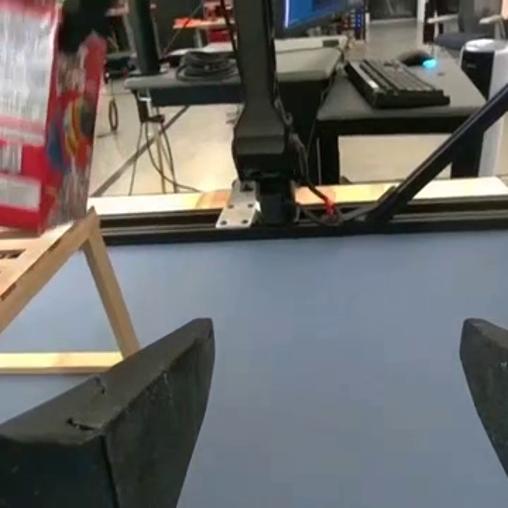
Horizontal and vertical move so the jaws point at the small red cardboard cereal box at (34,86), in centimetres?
Approximately 16.0 cm to the left and 5.9 cm up.
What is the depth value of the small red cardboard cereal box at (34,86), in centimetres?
Approximately 25.6 cm.
